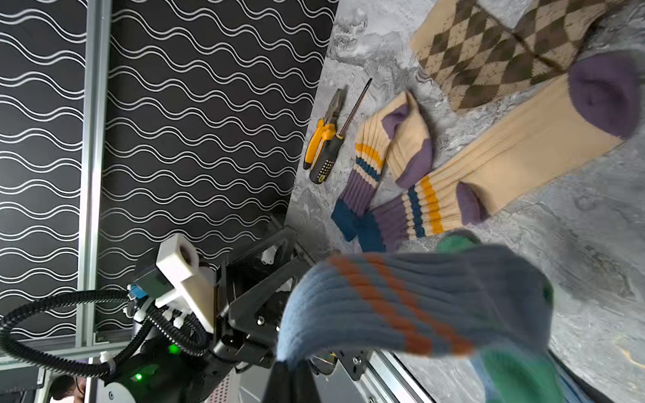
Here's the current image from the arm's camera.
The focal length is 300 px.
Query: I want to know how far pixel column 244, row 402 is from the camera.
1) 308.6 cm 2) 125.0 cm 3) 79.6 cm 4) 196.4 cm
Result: 3)
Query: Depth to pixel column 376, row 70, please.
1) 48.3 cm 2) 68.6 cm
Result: 1)
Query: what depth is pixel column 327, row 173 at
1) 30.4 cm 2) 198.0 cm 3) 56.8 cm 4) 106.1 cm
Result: 3)
